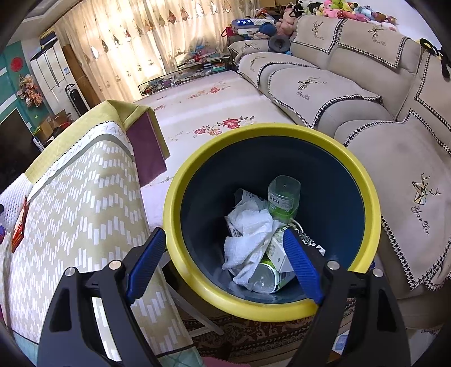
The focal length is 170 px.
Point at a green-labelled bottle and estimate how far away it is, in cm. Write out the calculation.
Position in the image: (282, 202)
Edge pixels: (280, 222), (285, 175)
Span in the image = √((285 - 280)² + (222 - 175)²) = 47 px
Actual span ≈ 7.8 cm
Distance from the camera = focal length × actual span / span in the image = 170 × 7.8 / 47 = 28.2 cm
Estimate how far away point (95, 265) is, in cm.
10.0
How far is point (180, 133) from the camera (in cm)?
114.5
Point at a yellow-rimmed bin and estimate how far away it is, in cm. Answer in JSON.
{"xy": [366, 181], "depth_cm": 14.4}
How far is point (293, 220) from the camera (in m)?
0.286
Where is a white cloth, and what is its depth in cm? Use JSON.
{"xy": [251, 240], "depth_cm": 23.4}
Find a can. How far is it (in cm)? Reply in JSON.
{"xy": [268, 279], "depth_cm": 21.7}
